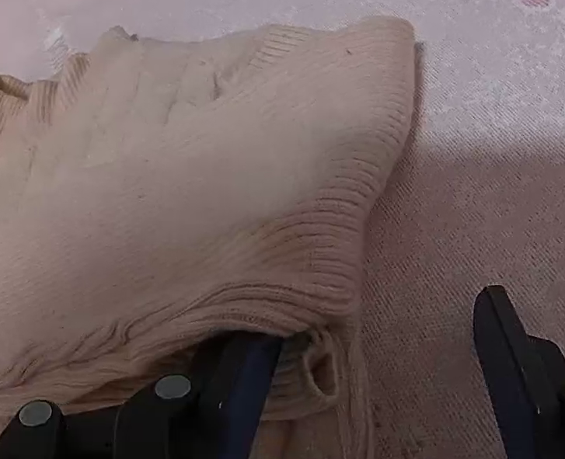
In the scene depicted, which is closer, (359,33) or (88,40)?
(359,33)

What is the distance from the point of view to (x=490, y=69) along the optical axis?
173 millimetres

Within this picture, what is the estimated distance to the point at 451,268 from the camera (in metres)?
0.139

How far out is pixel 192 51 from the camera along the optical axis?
0.244 meters

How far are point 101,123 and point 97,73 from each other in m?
0.053

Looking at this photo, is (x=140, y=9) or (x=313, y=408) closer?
(x=313, y=408)

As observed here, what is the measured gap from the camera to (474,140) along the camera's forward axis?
15.8 centimetres

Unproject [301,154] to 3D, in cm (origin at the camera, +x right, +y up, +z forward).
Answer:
(0.6, 2.4, 15.6)

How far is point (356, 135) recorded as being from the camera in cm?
15.3

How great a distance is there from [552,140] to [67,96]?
0.270 metres

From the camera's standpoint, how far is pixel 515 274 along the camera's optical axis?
0.424 feet

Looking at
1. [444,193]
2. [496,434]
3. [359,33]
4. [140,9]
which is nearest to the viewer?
[496,434]

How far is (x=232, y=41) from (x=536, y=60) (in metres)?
0.149

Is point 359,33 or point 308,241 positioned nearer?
point 308,241

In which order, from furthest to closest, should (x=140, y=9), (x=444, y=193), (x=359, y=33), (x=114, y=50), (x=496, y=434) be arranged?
1. (x=140, y=9)
2. (x=114, y=50)
3. (x=359, y=33)
4. (x=444, y=193)
5. (x=496, y=434)

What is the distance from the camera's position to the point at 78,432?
0.076 metres

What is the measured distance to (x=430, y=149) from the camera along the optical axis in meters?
0.164

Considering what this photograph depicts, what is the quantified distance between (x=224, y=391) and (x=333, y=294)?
4.8 cm

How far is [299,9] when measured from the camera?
0.241m

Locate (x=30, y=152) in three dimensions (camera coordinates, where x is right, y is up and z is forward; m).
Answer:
(-0.157, 0.041, 0.263)

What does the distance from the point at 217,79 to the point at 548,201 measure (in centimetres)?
15.5

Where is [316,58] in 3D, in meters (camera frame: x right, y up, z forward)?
(0.012, 0.067, 0.182)

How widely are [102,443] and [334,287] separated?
0.235 ft
